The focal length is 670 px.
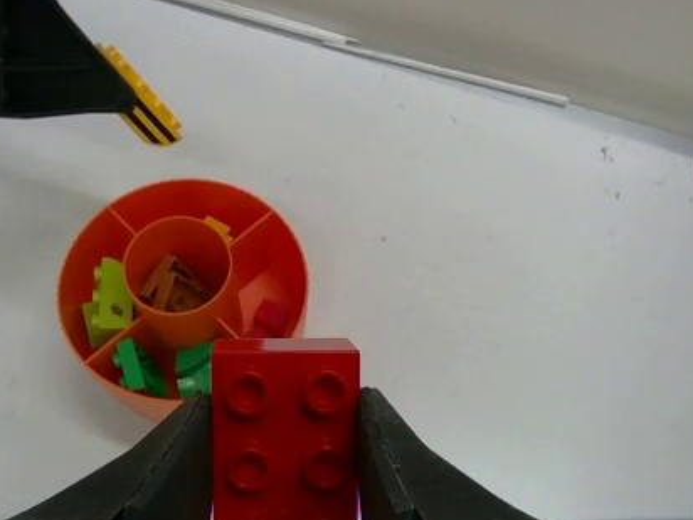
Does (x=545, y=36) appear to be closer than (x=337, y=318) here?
No

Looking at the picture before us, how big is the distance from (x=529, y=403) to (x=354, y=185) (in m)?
0.217

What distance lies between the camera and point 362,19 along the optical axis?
0.635 m

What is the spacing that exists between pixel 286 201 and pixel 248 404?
407mm

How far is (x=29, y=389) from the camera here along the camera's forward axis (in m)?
0.447

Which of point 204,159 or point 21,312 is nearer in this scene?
point 21,312

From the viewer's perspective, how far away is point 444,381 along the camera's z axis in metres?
0.476

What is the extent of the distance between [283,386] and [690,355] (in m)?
0.455

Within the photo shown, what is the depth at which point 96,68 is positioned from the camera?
35.0cm

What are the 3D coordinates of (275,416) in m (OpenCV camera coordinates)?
(-0.015, 0.033, 0.138)

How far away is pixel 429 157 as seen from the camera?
56.7 cm

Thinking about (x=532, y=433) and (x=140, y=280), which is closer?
(x=140, y=280)

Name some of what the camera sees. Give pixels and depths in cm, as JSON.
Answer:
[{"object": "red brick", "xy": [285, 493], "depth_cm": 13.9}, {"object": "bowl", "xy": [83, 270], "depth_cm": 40.3}]

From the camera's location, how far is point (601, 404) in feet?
1.568

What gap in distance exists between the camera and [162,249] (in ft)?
1.305

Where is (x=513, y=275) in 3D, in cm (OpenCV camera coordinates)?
(12.8, 1.3, 52.2)

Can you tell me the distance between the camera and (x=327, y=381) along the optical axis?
0.140 m

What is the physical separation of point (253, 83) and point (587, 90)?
30.1cm
